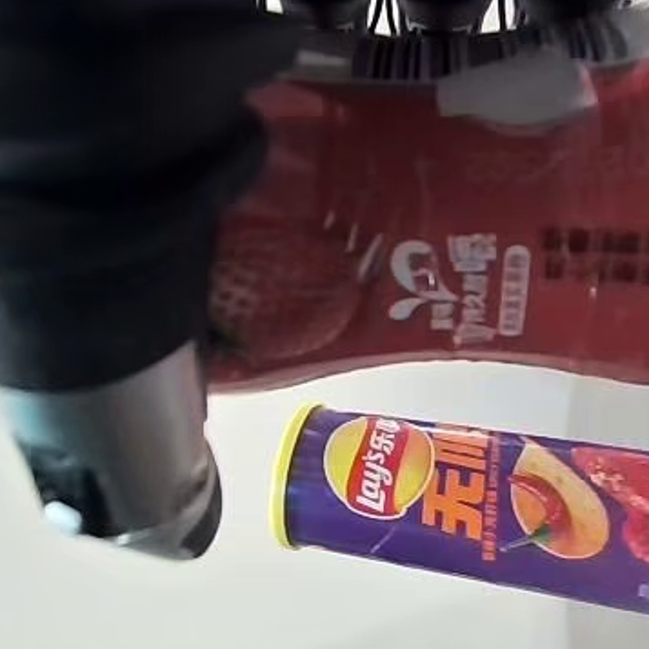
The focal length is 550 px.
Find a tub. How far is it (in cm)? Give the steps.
Pixel: (497, 233)
Endpoints: (479, 33), (479, 360)
Span in pixels = 360 − 33 = 327 px
True span ≈ 5.2 cm
Distance = focal length × true span ÷ span in pixels = 550 × 5.2 ÷ 327 = 8.7 cm
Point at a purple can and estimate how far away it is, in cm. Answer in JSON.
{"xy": [535, 517], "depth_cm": 22.5}
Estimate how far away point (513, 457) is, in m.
0.242
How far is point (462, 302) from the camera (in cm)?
8.4
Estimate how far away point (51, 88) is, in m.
0.047
